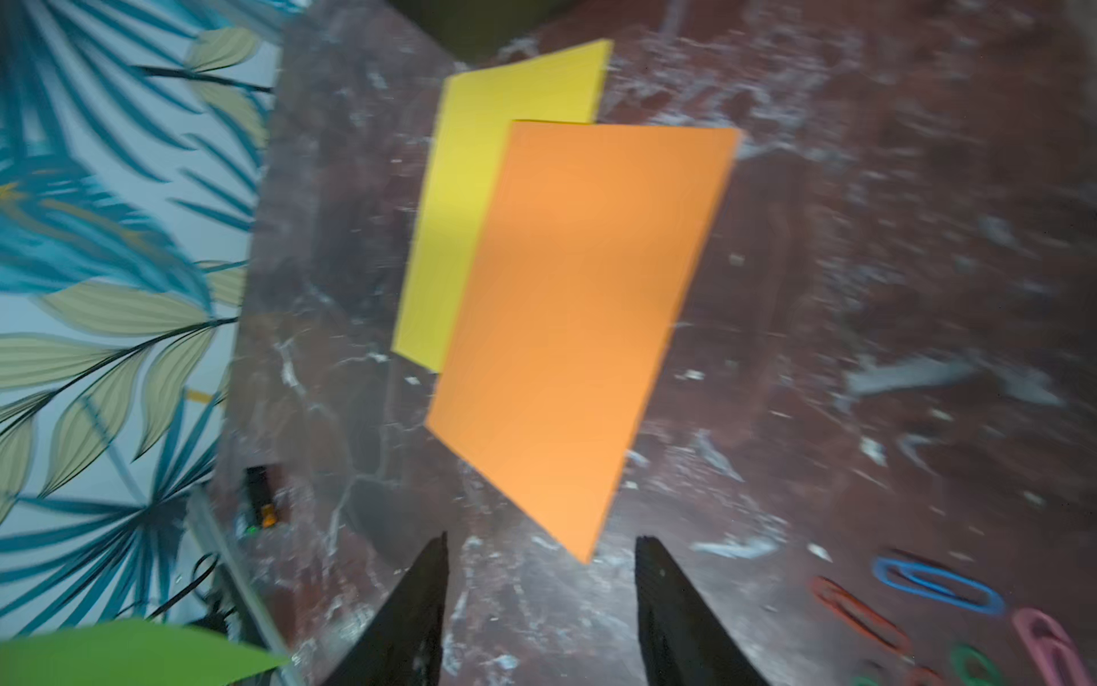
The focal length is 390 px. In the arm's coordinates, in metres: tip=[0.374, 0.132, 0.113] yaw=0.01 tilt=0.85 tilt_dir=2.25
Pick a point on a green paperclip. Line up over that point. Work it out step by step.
Green paperclip: at (961, 653)
Going straight down, the gripper lands at: (672, 489)
Offset right in the image ≈ 0.088 m
Offset up in the image ≈ -0.037 m
Image right, in the arm's axes = (cos(yaw), sin(yaw)) = (cos(0.01), sin(0.01)) = (1.000, 0.010)
Image up, in the arm's axes = (-sin(yaw), cos(yaw)) = (-0.010, 1.000)
Move = offset right × image right + offset up × image up = 0.088 × (1.000, 0.010) + (-0.037) × (-0.010, 1.000) = (0.088, -0.036) m
Target = tip + move = (0.374, 0.132) + (0.088, -0.036) = (0.462, 0.096) m
Distance to move = √(0.088² + (-0.036)²) = 0.095 m
Lined up to begin with (within 0.02 m)? 0.095 ≥ 0.02, so no
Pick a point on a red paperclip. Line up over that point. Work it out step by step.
Red paperclip: at (840, 601)
Going straight down, the gripper lands at: (672, 489)
Offset right in the image ≈ 0.059 m
Offset up in the image ≈ -0.031 m
Image right, in the arm's axes = (cos(yaw), sin(yaw)) = (cos(0.01), sin(0.01)) = (1.000, 0.010)
Image up, in the arm's axes = (-sin(yaw), cos(yaw)) = (-0.010, 1.000)
Move = offset right × image right + offset up × image up = 0.059 × (1.000, 0.010) + (-0.031) × (-0.010, 1.000) = (0.059, -0.030) m
Target = tip + move = (0.374, 0.132) + (0.059, -0.030) = (0.433, 0.102) m
Distance to move = √(0.059² + (-0.030)²) = 0.066 m
Lined up to begin with (within 0.02 m)? 0.066 ≥ 0.02, so no
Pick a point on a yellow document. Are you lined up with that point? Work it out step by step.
Yellow document: at (546, 89)
Going straight down, the gripper lands at: (672, 489)
Offset right in the image ≈ -0.066 m
Offset up in the image ≈ 0.222 m
Image right, in the arm's axes = (cos(yaw), sin(yaw)) = (cos(0.01), sin(0.01)) = (1.000, 0.010)
Image up, in the arm's axes = (-sin(yaw), cos(yaw)) = (-0.010, 1.000)
Move = offset right × image right + offset up × image up = -0.066 × (1.000, 0.010) + 0.222 × (-0.010, 1.000) = (-0.068, 0.221) m
Target = tip + move = (0.374, 0.132) + (-0.068, 0.221) = (0.306, 0.353) m
Distance to move = √((-0.068)² + 0.221²) = 0.231 m
Lined up (within 0.02 m)? 0.231 ≥ 0.02, so no
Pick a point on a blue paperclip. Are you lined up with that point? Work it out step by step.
Blue paperclip: at (912, 573)
Going straight down, the gripper lands at: (672, 489)
Offset right in the image ≈ 0.079 m
Offset up in the image ≈ -0.017 m
Image right, in the arm's axes = (cos(yaw), sin(yaw)) = (cos(0.01), sin(0.01)) = (1.000, 0.010)
Image up, in the arm's axes = (-sin(yaw), cos(yaw)) = (-0.010, 1.000)
Move = offset right × image right + offset up × image up = 0.079 × (1.000, 0.010) + (-0.017) × (-0.010, 1.000) = (0.079, -0.016) m
Target = tip + move = (0.374, 0.132) + (0.079, -0.016) = (0.453, 0.116) m
Distance to move = √(0.079² + (-0.016)²) = 0.081 m
Lined up (within 0.02 m)? 0.081 ≥ 0.02, so no
